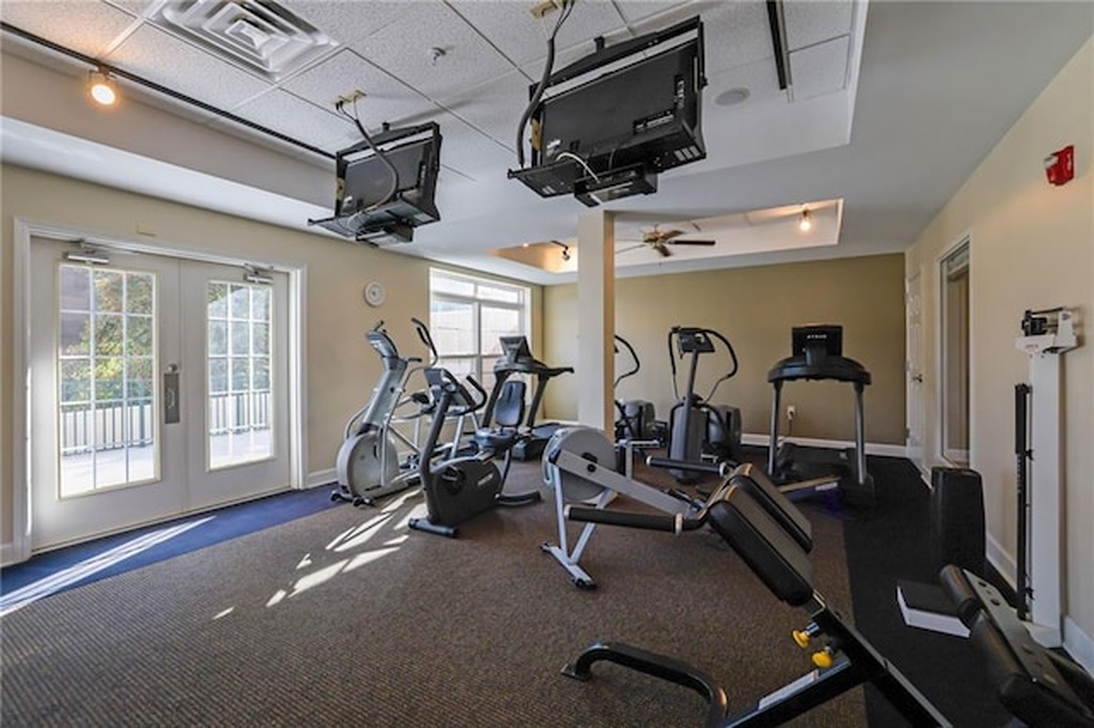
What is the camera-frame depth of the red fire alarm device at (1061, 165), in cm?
206.6
